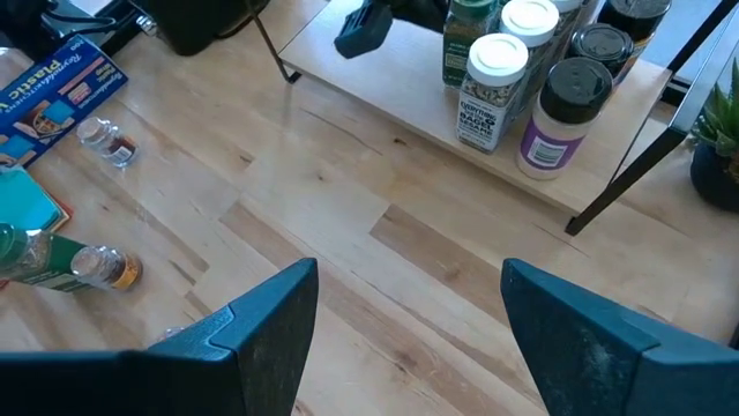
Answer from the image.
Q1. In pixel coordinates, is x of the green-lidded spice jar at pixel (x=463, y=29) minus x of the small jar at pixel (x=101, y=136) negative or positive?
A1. positive

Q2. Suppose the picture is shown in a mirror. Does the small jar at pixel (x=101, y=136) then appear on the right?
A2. yes

